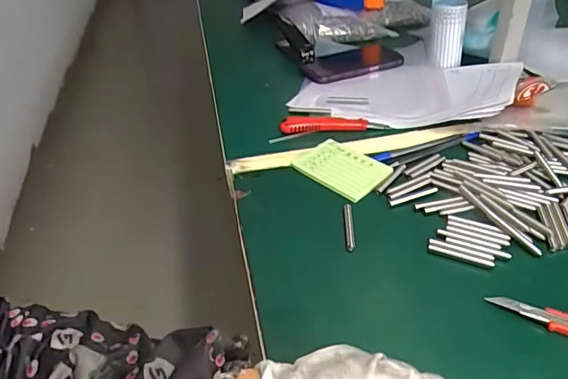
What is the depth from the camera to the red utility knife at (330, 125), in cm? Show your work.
Edges: (279, 125), (371, 125)
Real span across the line of sight ≈ 11.8 cm
Apparent span = 371 - 279 = 92 px
Focal length ≈ 460 px
Distance from the camera = focal length × real span / apparent span = 460 × 11.8 / 92 = 59.0 cm
